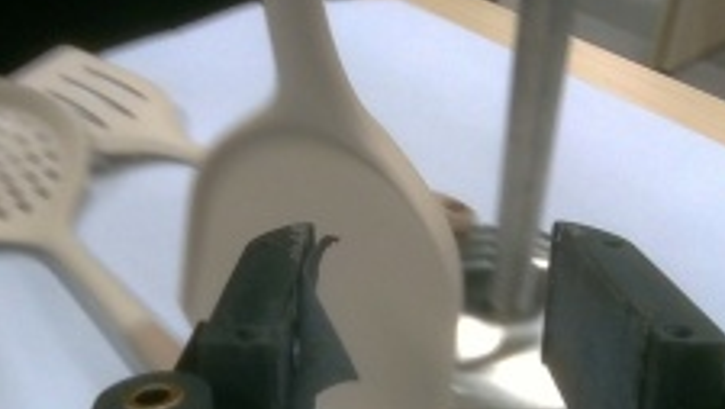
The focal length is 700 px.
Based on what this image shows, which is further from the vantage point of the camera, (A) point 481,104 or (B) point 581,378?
(A) point 481,104

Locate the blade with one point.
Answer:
(333, 268)

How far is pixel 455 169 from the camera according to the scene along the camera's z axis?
1.420 ft

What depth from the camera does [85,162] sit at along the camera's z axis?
0.407 metres

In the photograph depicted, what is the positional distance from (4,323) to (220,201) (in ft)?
0.691

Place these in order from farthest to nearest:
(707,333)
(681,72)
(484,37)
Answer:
(681,72), (484,37), (707,333)

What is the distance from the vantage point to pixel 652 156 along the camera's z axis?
1.437ft

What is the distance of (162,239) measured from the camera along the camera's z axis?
1.265 ft

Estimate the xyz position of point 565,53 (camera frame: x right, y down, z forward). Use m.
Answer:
(0.069, -0.051, 0.238)

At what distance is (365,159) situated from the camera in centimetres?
17.2

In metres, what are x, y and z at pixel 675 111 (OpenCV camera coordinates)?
(0.230, -0.069, 0.515)

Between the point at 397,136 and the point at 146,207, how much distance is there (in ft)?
0.538

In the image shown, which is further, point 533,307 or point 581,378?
point 533,307

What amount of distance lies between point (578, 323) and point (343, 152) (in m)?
0.093

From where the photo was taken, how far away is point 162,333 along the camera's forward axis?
12.58 inches

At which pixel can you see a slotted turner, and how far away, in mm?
(95, 91), 449 mm

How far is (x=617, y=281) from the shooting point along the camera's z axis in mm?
83

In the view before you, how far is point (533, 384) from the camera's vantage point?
304 mm

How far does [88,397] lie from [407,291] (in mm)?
194
